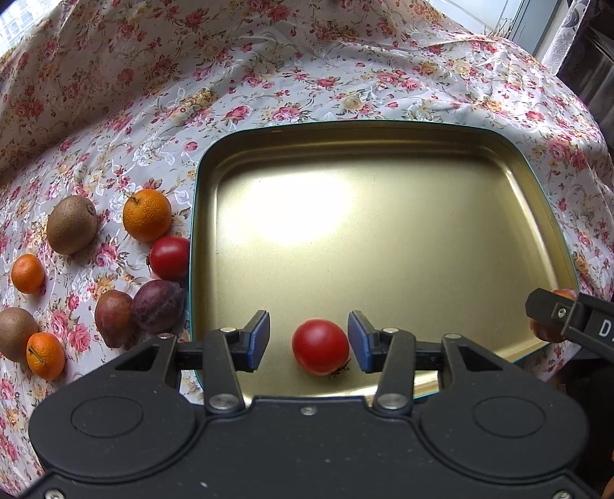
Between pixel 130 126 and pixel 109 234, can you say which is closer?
pixel 109 234

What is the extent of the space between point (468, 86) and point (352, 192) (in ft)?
0.857

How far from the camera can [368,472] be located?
0.040 metres

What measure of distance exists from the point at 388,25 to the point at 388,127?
0.825 ft

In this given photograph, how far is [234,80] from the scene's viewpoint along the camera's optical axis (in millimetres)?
293

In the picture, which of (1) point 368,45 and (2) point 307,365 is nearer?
(2) point 307,365

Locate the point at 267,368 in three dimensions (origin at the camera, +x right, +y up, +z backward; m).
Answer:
(-0.028, -0.079, -0.178)

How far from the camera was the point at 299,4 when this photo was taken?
0.269 m

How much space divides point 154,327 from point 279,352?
3.48 inches

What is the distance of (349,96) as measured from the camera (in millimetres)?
282

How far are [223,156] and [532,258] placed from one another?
0.292 m

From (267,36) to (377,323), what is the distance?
347mm

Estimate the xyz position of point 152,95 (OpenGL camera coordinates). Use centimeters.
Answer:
(-20.2, 19.9, -28.7)

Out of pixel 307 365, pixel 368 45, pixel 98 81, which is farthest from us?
pixel 368 45

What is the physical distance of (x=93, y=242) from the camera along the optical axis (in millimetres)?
212

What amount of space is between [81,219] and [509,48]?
25.73 inches

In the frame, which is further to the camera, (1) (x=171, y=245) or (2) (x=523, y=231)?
(2) (x=523, y=231)

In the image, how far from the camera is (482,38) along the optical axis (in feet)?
1.059

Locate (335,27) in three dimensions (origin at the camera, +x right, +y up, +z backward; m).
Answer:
(0.037, 0.322, -0.322)

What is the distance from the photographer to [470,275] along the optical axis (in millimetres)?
203

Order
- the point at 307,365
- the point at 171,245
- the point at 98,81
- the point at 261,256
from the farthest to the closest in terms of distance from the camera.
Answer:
the point at 98,81 → the point at 261,256 → the point at 171,245 → the point at 307,365

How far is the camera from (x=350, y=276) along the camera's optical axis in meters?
0.204

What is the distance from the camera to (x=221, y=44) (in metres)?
0.281
